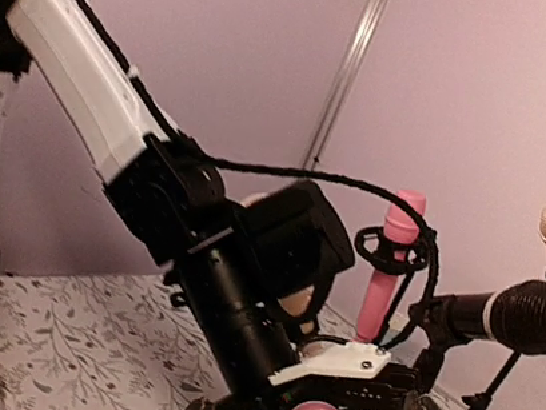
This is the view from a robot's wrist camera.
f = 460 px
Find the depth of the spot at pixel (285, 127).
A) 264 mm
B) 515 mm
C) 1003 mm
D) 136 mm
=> C)
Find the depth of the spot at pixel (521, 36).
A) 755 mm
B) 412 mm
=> A)
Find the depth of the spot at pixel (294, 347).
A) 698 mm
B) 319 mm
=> B)
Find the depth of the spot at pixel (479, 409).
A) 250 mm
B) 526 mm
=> B)
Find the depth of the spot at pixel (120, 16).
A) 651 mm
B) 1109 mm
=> A)
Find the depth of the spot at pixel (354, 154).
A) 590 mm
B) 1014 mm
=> B)
